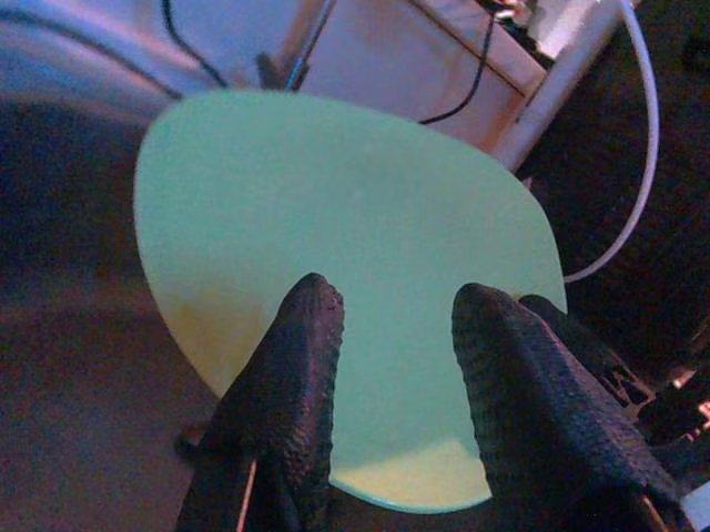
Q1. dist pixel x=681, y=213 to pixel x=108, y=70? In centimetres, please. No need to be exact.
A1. ~56 centimeters

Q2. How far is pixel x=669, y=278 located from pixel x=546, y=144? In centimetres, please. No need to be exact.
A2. ~21 centimeters

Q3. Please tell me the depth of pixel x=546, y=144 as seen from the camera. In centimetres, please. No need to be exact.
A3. ~55 centimeters

